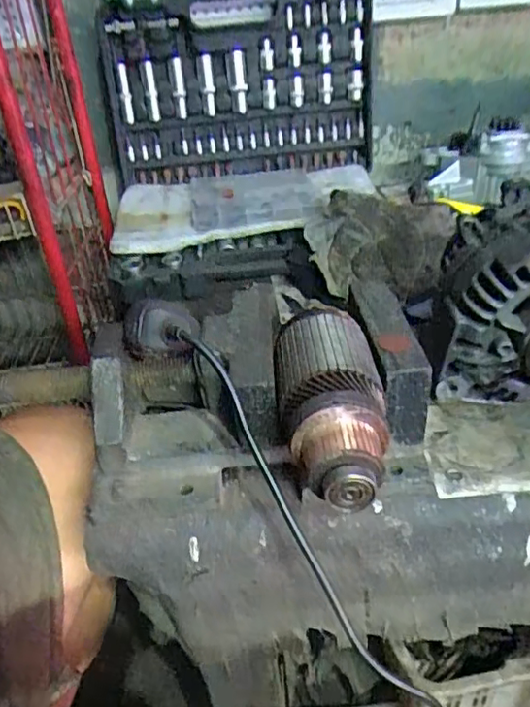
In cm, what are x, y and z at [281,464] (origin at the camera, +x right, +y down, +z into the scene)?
(1.2, 8.5, 46.2)

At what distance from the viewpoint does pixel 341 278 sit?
68.8 cm

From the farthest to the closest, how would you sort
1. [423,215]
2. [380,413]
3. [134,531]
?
[423,215], [134,531], [380,413]

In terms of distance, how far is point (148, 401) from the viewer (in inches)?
20.42

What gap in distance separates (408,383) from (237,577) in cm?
19.0

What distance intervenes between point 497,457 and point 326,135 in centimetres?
61.5

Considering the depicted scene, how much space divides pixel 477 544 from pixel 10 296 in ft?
2.821

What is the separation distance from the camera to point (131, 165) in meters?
0.904

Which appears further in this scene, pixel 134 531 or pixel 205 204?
pixel 205 204

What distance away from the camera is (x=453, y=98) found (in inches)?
35.22

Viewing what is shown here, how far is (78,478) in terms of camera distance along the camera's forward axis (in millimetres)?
509

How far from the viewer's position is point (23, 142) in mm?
658

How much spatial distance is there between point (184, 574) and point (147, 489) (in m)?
0.068

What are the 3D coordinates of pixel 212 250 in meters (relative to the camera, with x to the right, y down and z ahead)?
(-0.064, -0.124, 0.734)

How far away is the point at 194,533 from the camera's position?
44.1 centimetres

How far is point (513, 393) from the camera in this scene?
514mm

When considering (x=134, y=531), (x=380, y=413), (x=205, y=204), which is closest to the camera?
(x=380, y=413)

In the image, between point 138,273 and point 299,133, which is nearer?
point 138,273

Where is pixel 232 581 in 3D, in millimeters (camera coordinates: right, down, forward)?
(-24, 170, 447)

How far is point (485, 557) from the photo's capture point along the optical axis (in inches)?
18.01

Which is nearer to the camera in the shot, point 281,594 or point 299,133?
point 281,594

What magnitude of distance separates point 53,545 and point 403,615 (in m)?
0.285

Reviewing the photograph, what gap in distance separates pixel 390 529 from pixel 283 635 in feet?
0.427
